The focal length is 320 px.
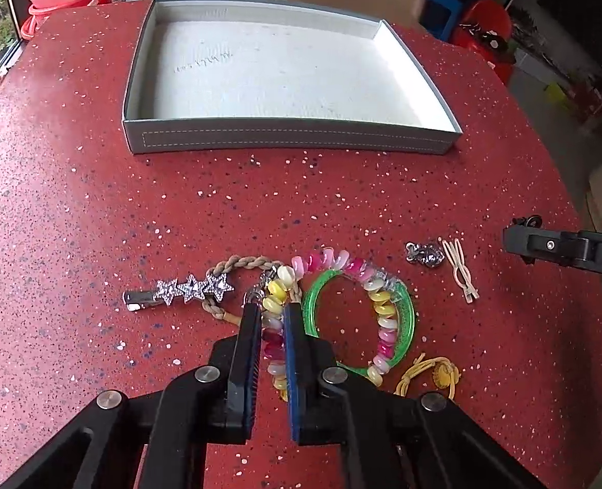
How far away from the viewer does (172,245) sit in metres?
0.182

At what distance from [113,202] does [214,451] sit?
0.544ft

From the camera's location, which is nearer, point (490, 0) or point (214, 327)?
point (214, 327)

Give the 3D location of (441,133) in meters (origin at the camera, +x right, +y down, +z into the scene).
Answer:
(0.129, -0.098, 0.256)

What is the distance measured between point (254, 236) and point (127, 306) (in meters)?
0.090

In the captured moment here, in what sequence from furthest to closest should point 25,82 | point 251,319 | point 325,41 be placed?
point 325,41, point 25,82, point 251,319

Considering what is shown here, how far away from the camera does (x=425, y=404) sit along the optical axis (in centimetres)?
6.6

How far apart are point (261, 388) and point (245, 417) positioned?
106 mm

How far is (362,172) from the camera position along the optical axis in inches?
9.75

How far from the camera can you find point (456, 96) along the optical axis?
0.361 meters

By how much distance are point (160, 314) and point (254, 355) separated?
104 mm

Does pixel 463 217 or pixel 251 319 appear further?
pixel 463 217

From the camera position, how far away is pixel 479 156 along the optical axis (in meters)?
0.313

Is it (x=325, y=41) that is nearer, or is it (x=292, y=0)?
(x=325, y=41)

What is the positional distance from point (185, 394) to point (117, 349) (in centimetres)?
11.4

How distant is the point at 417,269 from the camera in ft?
0.737

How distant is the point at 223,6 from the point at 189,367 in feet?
1.162

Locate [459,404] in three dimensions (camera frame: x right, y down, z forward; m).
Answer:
(0.118, 0.116, 0.190)

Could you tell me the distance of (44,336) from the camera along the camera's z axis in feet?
0.444

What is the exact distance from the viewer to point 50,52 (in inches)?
8.50

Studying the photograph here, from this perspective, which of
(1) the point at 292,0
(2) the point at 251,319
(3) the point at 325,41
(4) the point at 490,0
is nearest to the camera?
(2) the point at 251,319

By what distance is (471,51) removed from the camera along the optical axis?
18.86 inches

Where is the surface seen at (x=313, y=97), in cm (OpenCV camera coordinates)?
(1.3, -13.2, 26.5)
